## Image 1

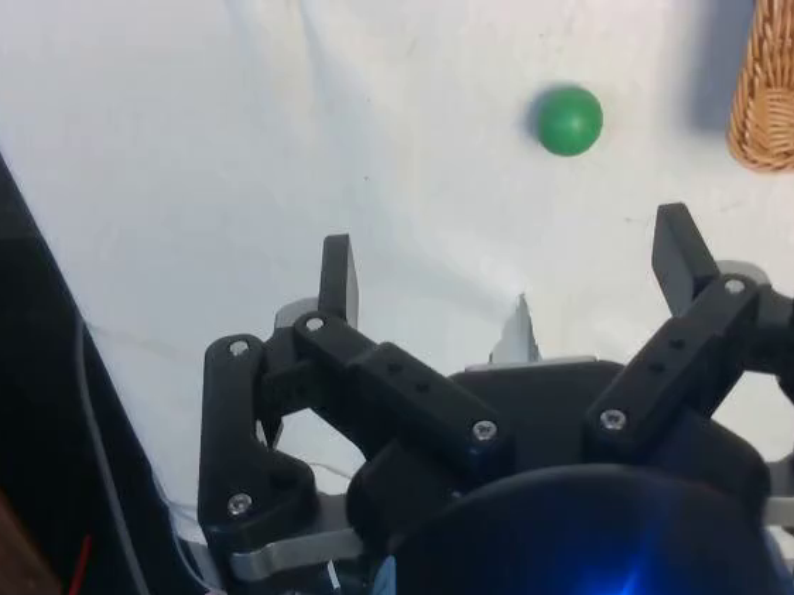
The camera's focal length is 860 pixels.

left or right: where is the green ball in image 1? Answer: Right
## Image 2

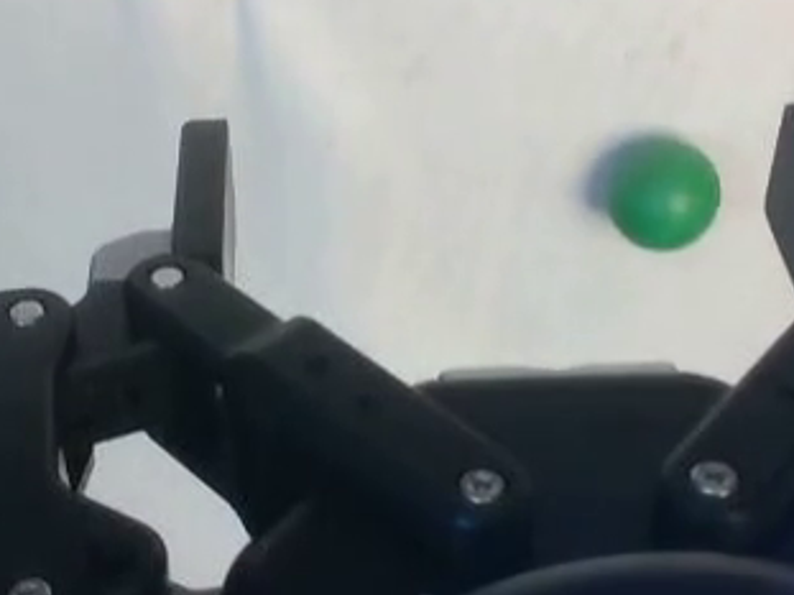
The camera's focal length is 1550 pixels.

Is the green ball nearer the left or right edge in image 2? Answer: Right
